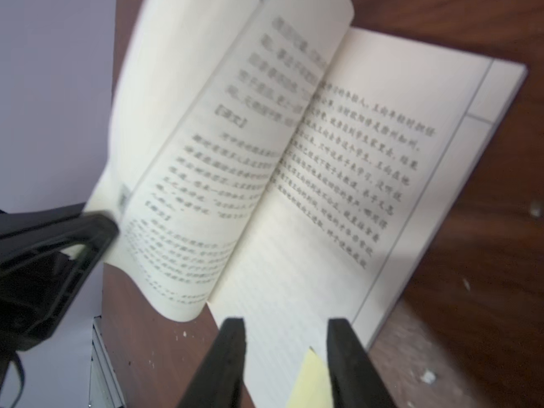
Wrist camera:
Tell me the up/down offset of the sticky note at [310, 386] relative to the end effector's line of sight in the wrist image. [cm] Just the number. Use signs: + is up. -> -6
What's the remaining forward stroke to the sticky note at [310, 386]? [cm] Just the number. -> 1
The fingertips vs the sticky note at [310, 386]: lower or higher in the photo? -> higher
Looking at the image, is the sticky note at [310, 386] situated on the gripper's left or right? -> right
